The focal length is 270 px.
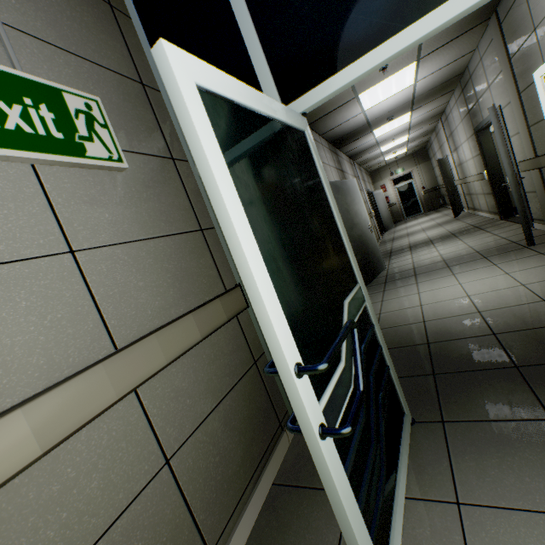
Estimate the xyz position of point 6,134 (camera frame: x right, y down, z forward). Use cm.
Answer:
(-95, -49, 98)

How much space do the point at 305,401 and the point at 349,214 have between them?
4780mm

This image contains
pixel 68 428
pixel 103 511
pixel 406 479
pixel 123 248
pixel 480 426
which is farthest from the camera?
pixel 480 426

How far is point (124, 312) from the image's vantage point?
47.6 inches

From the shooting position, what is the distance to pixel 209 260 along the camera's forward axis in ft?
5.86

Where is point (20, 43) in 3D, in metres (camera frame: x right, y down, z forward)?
(-1.07, -0.97, 1.15)

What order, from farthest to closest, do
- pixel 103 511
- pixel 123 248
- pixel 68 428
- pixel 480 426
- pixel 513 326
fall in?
pixel 513 326
pixel 480 426
pixel 123 248
pixel 103 511
pixel 68 428

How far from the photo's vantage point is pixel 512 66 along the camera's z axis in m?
3.86

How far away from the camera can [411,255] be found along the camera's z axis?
249 inches

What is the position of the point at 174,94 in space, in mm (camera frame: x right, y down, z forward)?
(-274, -494, 759)

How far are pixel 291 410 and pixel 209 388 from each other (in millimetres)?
846

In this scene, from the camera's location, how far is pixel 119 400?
3.42 feet

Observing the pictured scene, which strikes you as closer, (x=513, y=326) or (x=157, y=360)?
(x=157, y=360)

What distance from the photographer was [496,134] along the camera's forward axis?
12.4 ft

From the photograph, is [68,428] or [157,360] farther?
[157,360]

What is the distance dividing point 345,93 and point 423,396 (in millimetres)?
4687

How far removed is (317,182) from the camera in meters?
1.50

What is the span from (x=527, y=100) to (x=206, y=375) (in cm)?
538

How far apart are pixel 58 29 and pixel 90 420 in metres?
1.78

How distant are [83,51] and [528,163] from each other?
18.6 ft

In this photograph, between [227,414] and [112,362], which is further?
[227,414]

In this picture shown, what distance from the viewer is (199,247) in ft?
5.73

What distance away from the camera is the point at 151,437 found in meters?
1.16
